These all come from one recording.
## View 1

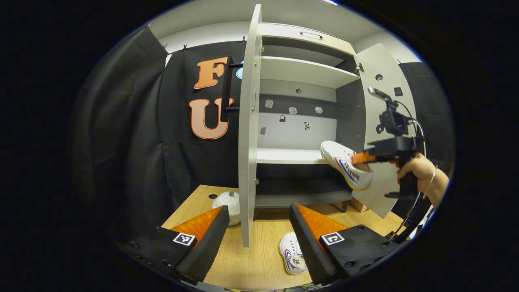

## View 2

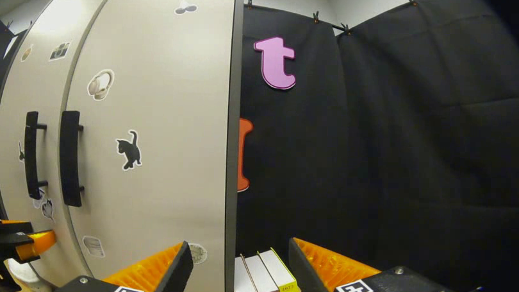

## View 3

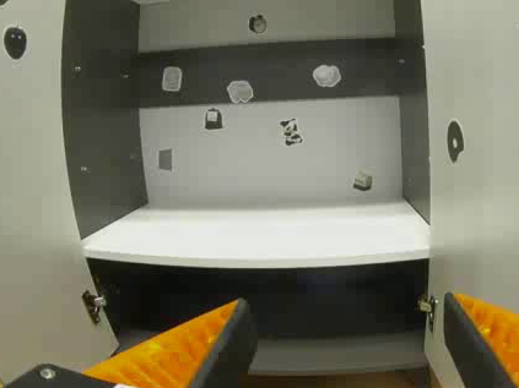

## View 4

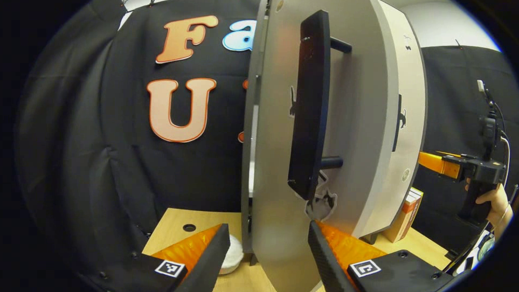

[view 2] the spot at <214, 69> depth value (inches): 10.9
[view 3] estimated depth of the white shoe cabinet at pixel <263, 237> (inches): 21.7
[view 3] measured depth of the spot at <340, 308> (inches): 26.2
